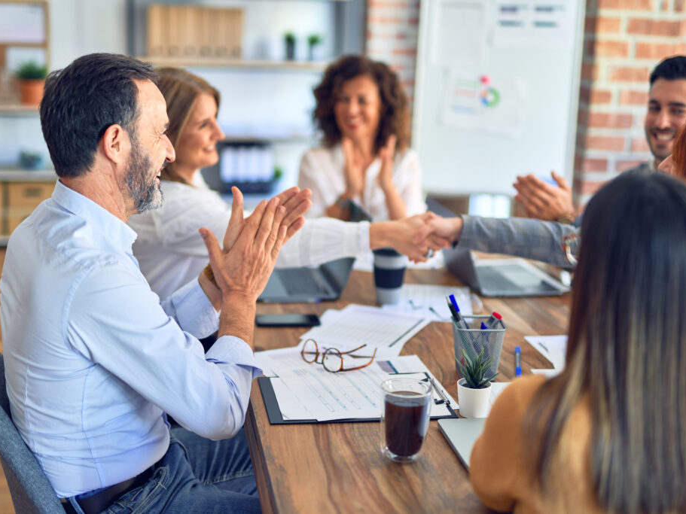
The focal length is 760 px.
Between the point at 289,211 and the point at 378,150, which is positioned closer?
the point at 289,211

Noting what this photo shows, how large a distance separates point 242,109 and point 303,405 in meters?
4.51

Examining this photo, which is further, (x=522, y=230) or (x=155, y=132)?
(x=522, y=230)

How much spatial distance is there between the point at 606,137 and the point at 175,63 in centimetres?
333

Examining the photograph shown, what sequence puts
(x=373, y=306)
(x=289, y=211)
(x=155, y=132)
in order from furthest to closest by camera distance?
(x=373, y=306), (x=289, y=211), (x=155, y=132)

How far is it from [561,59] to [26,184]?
3624 millimetres

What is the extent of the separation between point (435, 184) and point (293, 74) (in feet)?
6.04

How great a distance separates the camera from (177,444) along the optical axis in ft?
5.04

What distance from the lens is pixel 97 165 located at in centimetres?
133

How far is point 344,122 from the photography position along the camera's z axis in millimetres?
3360

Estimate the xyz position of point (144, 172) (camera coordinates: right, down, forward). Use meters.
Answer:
(-0.37, -0.16, 1.41)

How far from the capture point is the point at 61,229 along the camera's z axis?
1271 mm

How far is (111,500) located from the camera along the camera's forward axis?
131 centimetres

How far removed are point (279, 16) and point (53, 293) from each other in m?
4.64

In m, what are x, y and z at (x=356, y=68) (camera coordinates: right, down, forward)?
(0.06, -0.84, 3.36)

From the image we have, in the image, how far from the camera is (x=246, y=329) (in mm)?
1452

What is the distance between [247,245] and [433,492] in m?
0.66

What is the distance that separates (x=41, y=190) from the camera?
5289 mm

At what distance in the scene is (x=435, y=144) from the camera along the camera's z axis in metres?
4.29

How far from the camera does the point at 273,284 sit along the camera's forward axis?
87.3 inches

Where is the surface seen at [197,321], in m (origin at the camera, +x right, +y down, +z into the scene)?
(-0.33, 0.15, 1.70)

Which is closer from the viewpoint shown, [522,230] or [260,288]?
[260,288]

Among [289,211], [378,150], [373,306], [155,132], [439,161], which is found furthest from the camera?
[439,161]
